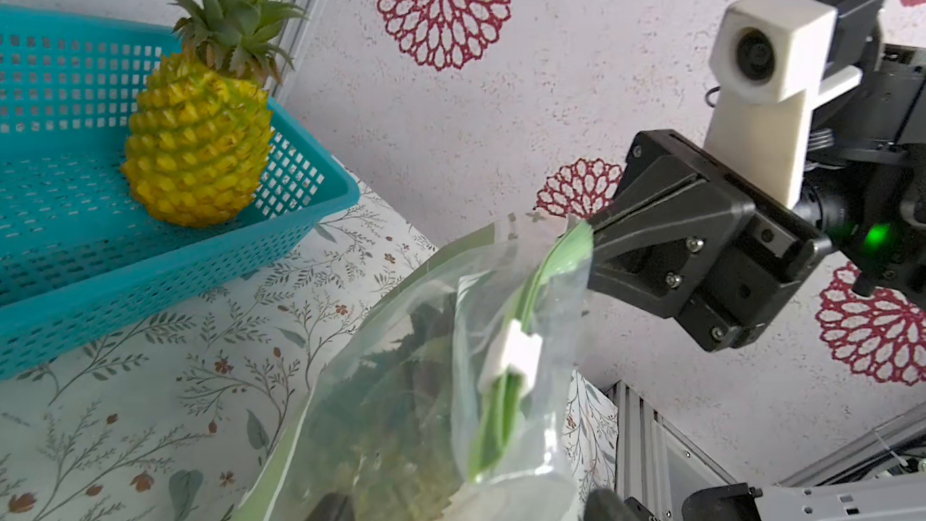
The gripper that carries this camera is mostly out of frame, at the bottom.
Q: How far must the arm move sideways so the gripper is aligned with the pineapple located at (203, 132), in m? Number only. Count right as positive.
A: -0.230
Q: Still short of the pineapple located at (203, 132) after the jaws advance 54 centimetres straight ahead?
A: Nope.
